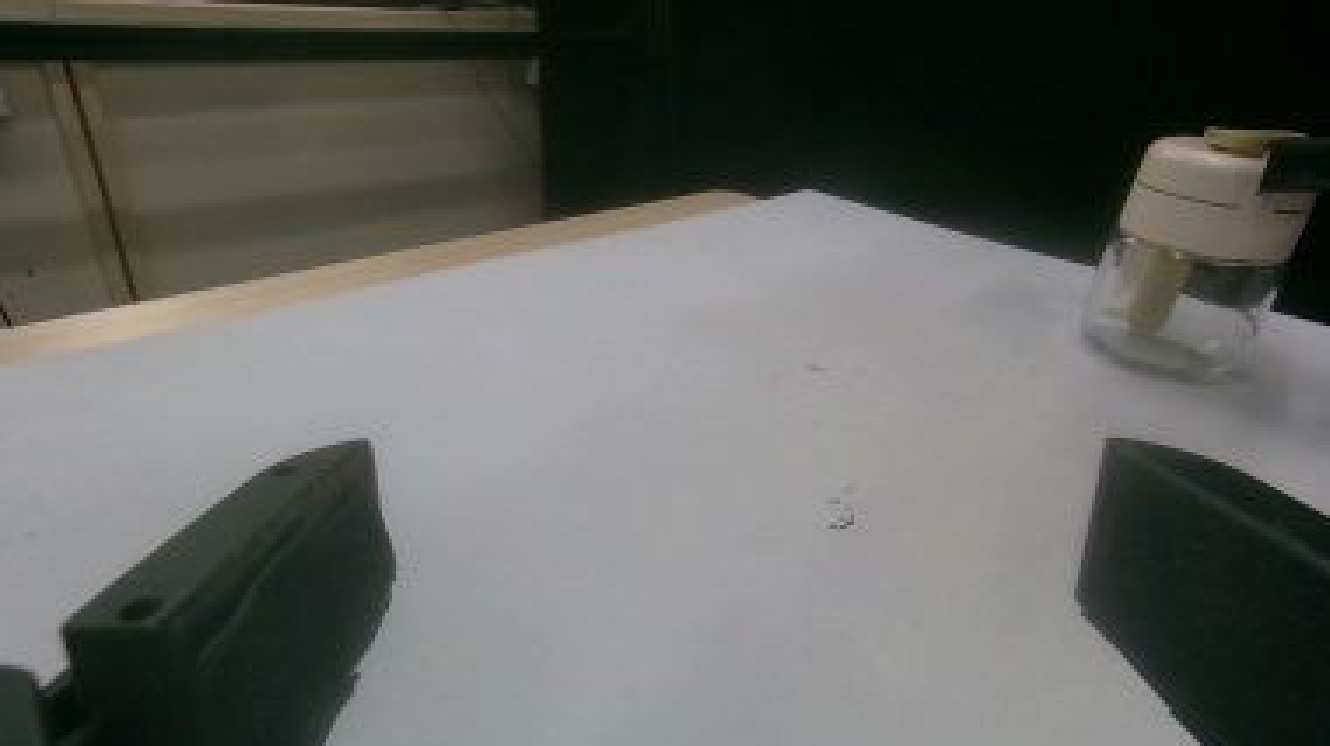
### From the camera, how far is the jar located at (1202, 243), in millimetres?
380 millimetres or so.

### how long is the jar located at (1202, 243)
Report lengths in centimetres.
Around 12.3 centimetres long.

